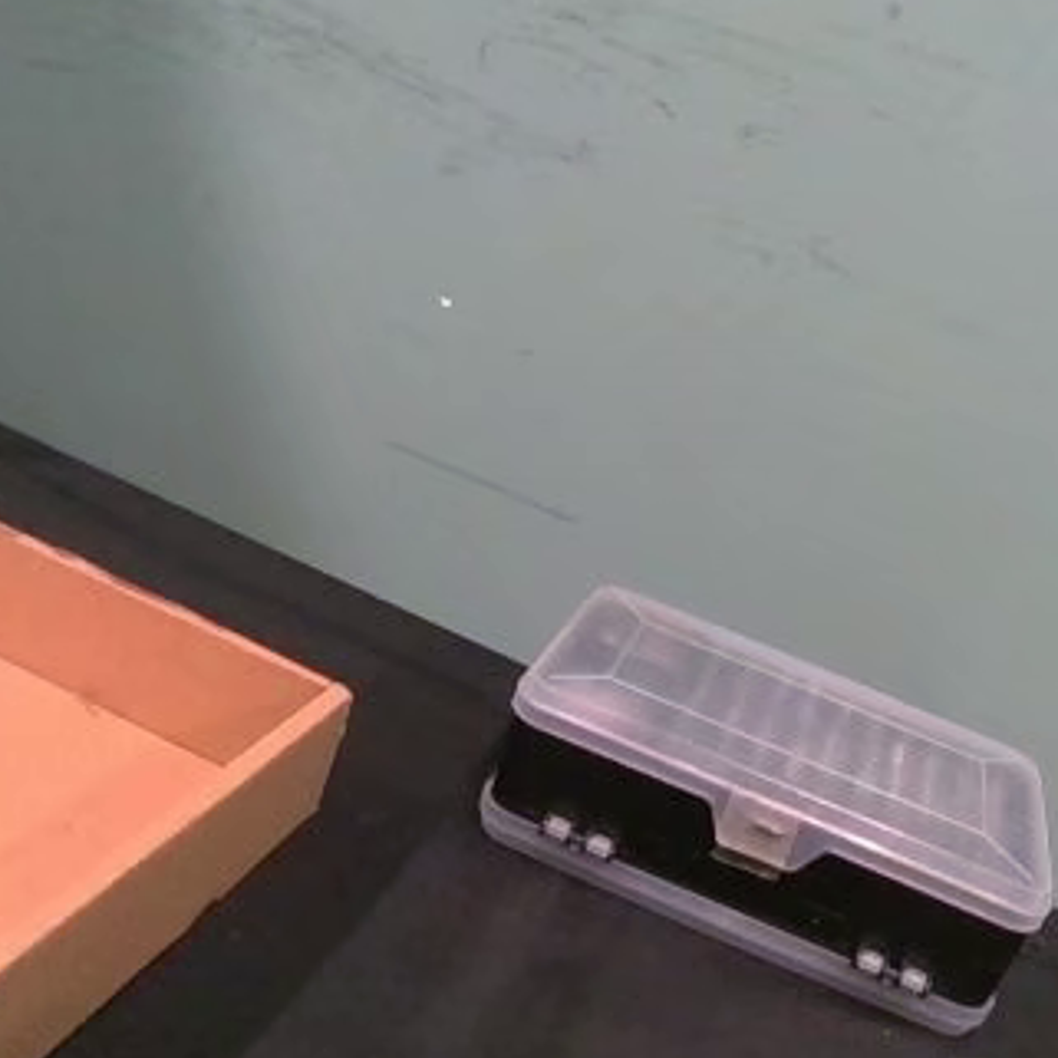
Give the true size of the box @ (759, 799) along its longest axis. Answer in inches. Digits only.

5.9

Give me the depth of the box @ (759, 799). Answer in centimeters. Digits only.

34.6

